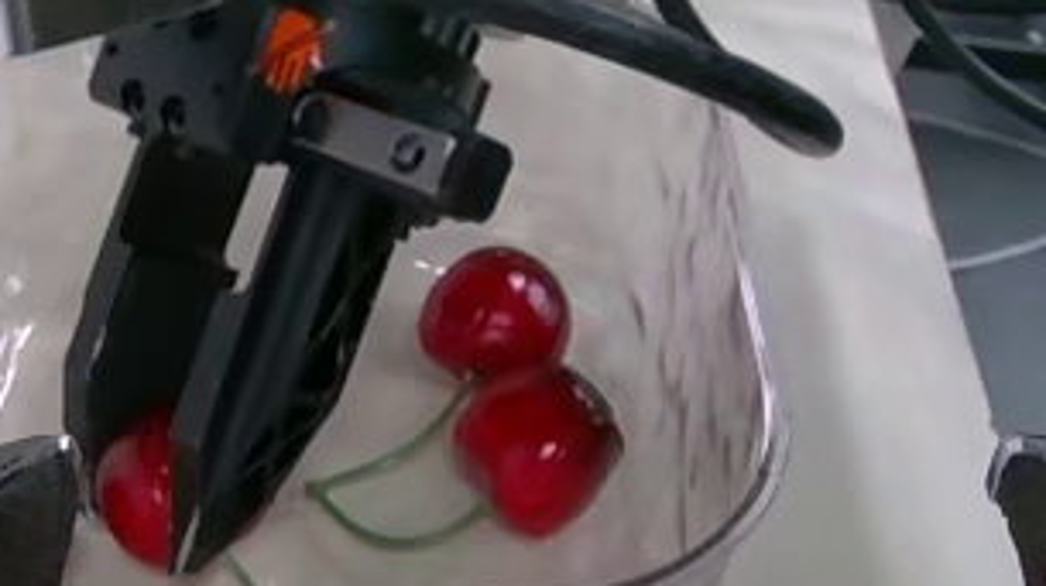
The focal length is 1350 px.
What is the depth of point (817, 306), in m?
0.313
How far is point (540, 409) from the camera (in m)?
0.256
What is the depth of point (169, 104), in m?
0.205
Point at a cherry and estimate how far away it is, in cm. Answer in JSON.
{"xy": [533, 433], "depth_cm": 25.4}
